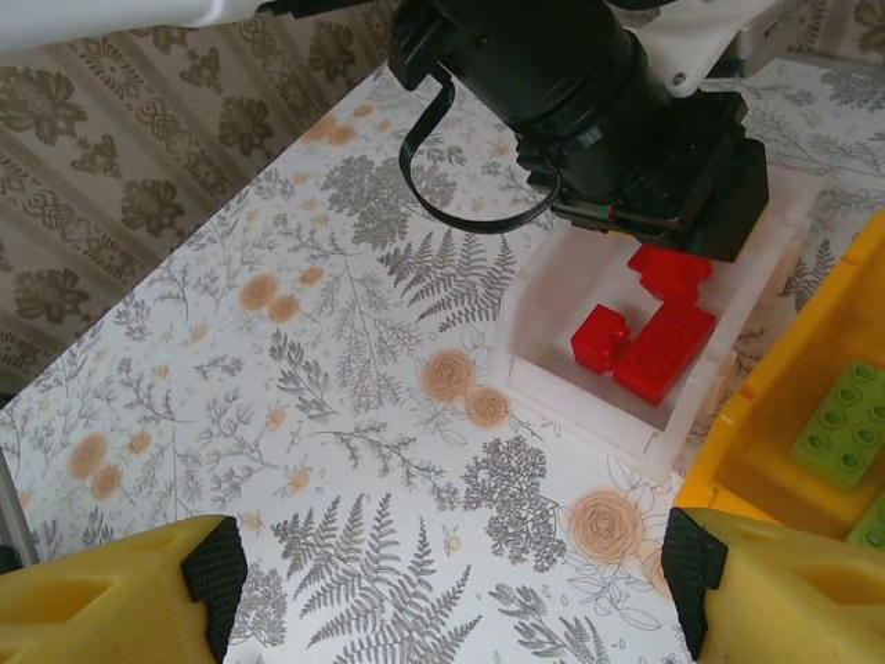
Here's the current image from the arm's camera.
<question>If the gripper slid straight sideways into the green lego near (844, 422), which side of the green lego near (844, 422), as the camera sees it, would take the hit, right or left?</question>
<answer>left</answer>
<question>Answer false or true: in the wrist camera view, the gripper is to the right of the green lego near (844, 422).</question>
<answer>false</answer>
